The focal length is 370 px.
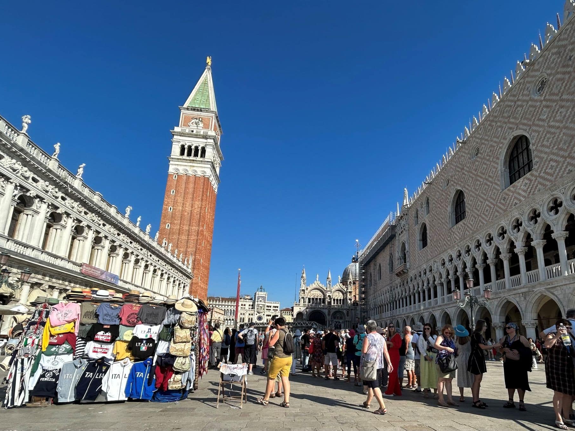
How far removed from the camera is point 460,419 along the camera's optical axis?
582cm

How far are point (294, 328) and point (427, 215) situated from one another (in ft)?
120

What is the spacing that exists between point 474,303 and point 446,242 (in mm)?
10431

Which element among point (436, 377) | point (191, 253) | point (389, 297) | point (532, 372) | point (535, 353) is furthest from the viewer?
point (191, 253)

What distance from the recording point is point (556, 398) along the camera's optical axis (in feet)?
18.5

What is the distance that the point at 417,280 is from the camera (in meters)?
34.7

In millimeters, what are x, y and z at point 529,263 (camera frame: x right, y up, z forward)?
(15877, -3160, 24239)

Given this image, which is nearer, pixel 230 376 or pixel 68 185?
pixel 230 376

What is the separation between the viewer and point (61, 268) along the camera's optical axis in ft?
65.4

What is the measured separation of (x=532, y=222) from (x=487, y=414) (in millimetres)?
15440

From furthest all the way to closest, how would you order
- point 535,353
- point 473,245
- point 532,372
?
1. point 473,245
2. point 535,353
3. point 532,372

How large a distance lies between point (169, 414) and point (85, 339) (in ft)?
7.77

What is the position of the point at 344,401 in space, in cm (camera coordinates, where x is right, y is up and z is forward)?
(113, -370, 733)

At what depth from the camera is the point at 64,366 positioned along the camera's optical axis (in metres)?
6.36

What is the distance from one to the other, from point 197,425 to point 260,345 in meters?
13.0

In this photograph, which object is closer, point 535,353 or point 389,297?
point 535,353

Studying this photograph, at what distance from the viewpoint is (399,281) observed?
41.0 meters

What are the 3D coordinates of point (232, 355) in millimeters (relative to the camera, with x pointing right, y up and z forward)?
(-1976, -4978, 13071)

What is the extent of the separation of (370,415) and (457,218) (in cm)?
2532

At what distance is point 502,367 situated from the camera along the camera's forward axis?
17208 millimetres

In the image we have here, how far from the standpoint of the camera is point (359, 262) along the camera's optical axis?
212 feet

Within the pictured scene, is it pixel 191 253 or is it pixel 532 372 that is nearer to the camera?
pixel 532 372

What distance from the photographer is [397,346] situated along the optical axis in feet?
27.8
